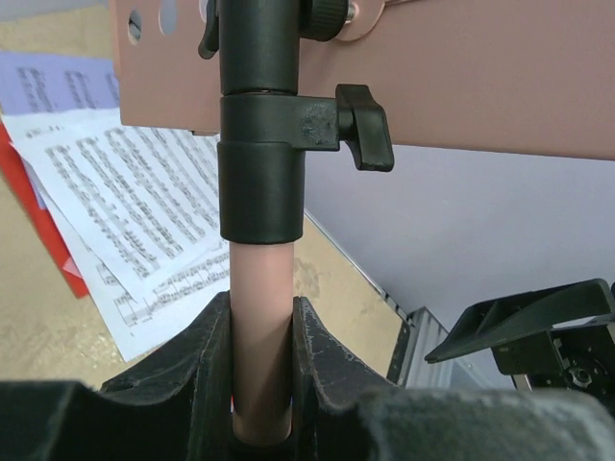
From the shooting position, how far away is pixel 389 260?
0.750 meters

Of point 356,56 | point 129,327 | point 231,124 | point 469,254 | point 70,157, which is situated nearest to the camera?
point 231,124

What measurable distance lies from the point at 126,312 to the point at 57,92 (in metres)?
0.285

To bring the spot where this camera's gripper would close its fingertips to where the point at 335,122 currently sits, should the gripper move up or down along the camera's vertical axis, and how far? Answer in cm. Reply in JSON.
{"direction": "up", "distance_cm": 5.4}

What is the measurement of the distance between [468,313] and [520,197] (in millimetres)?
340

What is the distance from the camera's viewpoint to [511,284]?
2.253 ft

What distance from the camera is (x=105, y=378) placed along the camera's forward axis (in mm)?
379

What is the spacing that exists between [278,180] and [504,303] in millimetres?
274

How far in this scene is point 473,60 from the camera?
126 millimetres

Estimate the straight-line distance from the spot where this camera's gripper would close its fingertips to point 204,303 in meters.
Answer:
0.360

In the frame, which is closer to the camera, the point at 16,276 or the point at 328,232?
the point at 16,276

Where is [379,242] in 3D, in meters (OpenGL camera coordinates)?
(0.124, -0.021, -0.734)

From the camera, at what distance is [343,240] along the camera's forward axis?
0.761 m

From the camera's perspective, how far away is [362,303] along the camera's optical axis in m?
0.685

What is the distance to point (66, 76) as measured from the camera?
19.77 inches

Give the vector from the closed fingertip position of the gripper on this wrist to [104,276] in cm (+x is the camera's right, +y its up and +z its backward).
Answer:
(-19.8, -2.3, -27.4)

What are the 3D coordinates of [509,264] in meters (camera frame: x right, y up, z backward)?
(0.318, -0.054, -0.667)

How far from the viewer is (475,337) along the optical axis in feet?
0.984

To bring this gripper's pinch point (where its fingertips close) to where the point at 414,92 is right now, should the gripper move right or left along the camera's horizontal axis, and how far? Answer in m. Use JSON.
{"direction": "right", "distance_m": 0.049}

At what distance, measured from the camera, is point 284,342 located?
95mm

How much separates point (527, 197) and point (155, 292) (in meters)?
0.516

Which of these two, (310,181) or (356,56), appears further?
(310,181)

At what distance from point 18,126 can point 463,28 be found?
1.561ft

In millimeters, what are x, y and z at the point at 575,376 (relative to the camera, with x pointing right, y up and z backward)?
(193, -105, -307)

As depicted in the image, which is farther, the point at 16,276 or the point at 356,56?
the point at 16,276

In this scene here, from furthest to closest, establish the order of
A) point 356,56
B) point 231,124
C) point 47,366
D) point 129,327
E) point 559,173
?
point 559,173 → point 129,327 → point 47,366 → point 356,56 → point 231,124

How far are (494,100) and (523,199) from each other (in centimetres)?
54.1
